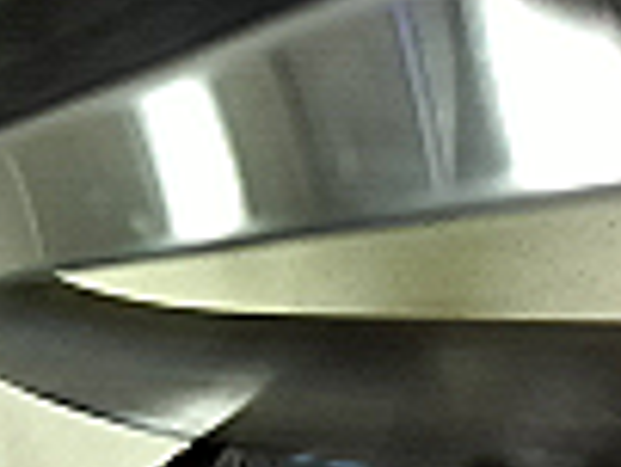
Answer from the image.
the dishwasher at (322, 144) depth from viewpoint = 10.3 centimeters
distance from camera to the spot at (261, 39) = 9.4 centimeters
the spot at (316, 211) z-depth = 10.9 centimeters
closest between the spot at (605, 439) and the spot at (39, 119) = the spot at (39, 119)
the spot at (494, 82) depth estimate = 8.5 centimeters
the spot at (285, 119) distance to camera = 10.2 centimeters
